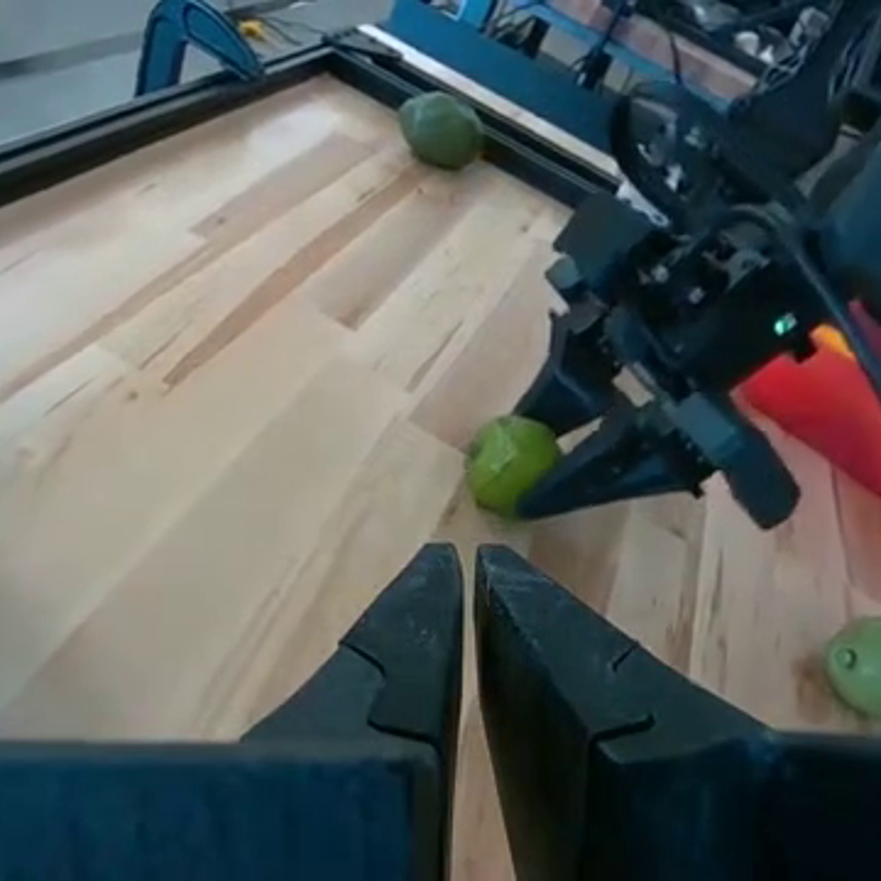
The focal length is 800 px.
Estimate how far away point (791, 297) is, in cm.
31.1
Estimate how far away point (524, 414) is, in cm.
39.2
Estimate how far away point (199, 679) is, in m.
0.271
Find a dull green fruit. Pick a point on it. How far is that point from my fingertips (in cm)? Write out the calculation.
Where the fingertips would meet: at (475, 586), depth ~ 11.0 cm
Dull green fruit: at (512, 453), depth ~ 37.6 cm
Forward = object depth - fingertip depth = 37.6 - 11.0 = 26.6 cm
Right of the fingertips ~ 4.2 cm
Down from the fingertips ~ -1.6 cm
Total distance = sqrt(forward**2 + right**2 + down**2) = sqrt(26.6**2 + 4.2**2 + (-1.6)**2) = 27.0 cm
